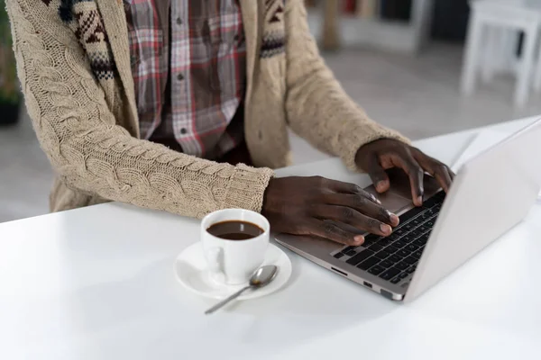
Query: Estimate how far from the lens the laptop keyboard at (397, 244) is. I need it in cm. Round it.
Result: 122 cm
Query: So how far away from us is the metal spoon at (253, 283) in this picture in cm? Round it.
Result: 115 cm
Query: How far apart, point to point, are the metal spoon at (253, 283) and the laptop keyboard at (397, 244) in cm? Round it.
Result: 20 cm
